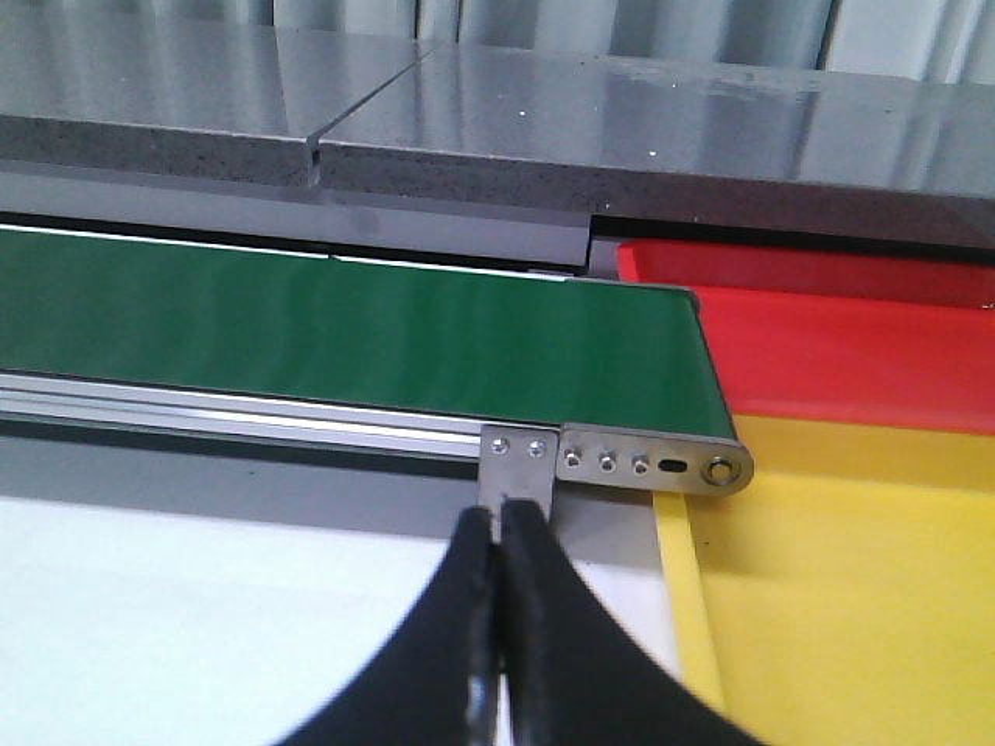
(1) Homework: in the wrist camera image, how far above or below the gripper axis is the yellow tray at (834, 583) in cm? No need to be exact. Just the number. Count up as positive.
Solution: -14
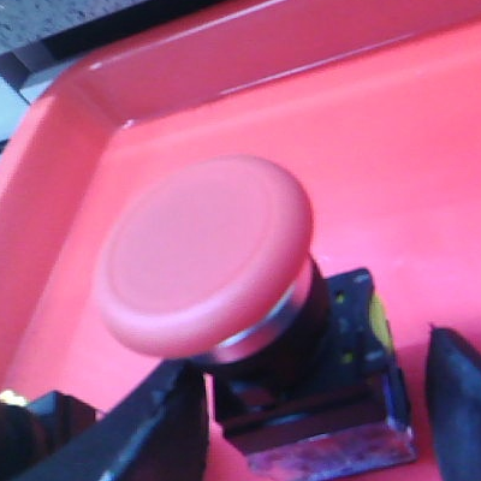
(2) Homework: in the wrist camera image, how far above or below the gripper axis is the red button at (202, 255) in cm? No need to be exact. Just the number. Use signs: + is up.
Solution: +3
